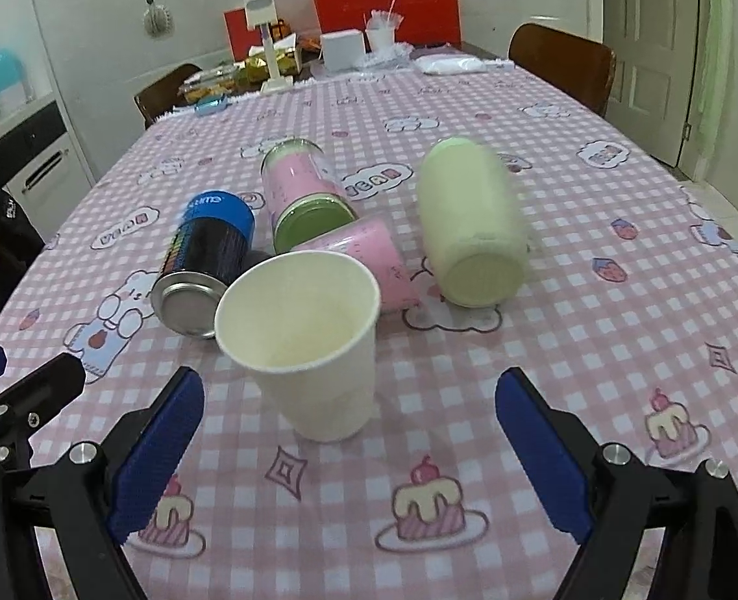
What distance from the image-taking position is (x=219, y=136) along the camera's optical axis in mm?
596

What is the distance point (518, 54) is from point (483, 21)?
1.212ft

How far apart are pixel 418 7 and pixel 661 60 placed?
1.641 meters

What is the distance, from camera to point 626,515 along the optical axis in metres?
0.059

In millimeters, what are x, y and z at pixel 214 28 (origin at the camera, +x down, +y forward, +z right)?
(-899, 1041, -512)

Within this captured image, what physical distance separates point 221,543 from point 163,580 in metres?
0.042

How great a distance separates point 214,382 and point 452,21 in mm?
1155

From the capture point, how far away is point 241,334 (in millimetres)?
179

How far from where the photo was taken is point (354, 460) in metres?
0.206

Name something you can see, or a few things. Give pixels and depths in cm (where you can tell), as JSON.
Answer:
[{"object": "pale green bottle", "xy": [470, 224], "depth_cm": 23.6}, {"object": "pink cup", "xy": [372, 263]}, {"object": "green lid", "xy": [308, 204], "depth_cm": 27.4}, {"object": "white paper cup", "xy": [307, 340]}]

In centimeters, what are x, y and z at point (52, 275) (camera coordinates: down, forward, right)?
(-1.9, 36.6, -37.4)

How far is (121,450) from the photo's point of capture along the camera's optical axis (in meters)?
0.076

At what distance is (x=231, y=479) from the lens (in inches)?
7.91

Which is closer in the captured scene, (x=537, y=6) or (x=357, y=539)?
(x=357, y=539)

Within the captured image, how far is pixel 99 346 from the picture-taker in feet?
0.924

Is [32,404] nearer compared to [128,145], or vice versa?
[32,404]

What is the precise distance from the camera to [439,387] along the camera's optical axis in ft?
0.764

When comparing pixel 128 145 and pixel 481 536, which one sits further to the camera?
pixel 128 145
